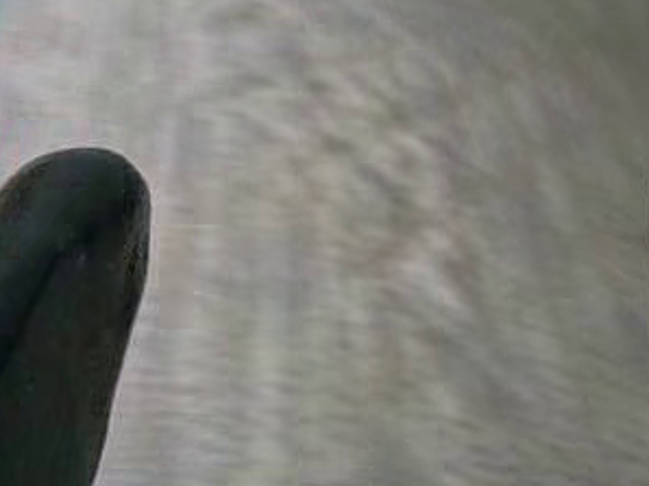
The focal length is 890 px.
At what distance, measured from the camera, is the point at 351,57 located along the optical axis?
815 mm

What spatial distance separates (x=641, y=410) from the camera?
2.033ft

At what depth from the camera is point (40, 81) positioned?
65.0 centimetres

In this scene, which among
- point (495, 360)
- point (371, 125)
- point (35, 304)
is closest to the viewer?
point (35, 304)

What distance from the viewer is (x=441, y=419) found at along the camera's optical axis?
1.820ft

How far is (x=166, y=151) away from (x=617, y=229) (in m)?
0.394

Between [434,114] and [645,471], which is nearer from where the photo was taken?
[645,471]

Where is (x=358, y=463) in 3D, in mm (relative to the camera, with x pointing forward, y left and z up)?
(514, -20, -123)

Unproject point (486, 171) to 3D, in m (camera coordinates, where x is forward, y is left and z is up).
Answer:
(0.759, -0.141, 0.062)

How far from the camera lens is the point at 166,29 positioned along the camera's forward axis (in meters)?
0.749

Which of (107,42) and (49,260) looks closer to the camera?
(49,260)

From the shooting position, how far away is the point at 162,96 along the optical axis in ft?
2.247

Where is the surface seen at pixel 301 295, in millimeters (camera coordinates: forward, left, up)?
(588, 14, -34)

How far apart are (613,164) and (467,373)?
35.4cm

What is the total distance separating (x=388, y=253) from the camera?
644 millimetres

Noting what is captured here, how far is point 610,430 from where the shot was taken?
0.596 meters

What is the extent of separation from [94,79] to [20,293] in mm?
632

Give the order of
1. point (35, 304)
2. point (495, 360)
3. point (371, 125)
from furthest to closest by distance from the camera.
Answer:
point (371, 125)
point (495, 360)
point (35, 304)

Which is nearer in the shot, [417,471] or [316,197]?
[417,471]

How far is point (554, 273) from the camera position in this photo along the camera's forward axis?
2.274ft

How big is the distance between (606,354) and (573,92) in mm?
365

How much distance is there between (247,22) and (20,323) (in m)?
0.757

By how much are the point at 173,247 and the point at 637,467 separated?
1.091ft
